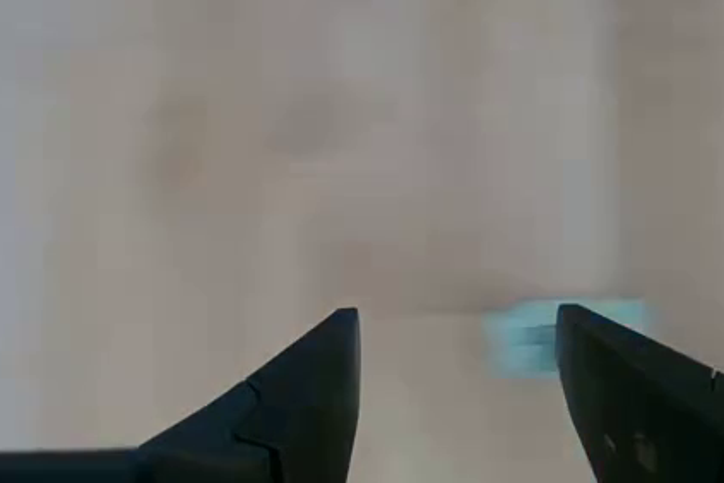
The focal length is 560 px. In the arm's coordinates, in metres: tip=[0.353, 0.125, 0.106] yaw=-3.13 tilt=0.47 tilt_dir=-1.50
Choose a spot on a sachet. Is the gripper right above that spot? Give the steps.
Sachet: pixel (533, 336)
Going straight down, the gripper lands at: (439, 308)
Offset right in the image ≈ 0.035 m
Offset up in the image ≈ -0.011 m
Image right, in the arm's axes = (cos(yaw), sin(yaw)) = (cos(-3.13), sin(-3.13)) = (-1.000, -0.012)
Image up, in the arm's axes = (-sin(yaw), cos(yaw)) = (0.012, -1.000)
Move = offset right × image right + offset up × image up = 0.035 × (-1.000, -0.012) + (-0.011) × (0.012, -1.000) = (-0.035, 0.011) m
New position = tip + move = (0.353, 0.125) + (-0.035, 0.011) = (0.318, 0.136) m
Distance to move = √((-0.035)² + 0.011²) = 0.037 m
Lined up (within 0.02 m)? 0.037 ≥ 0.02, so no
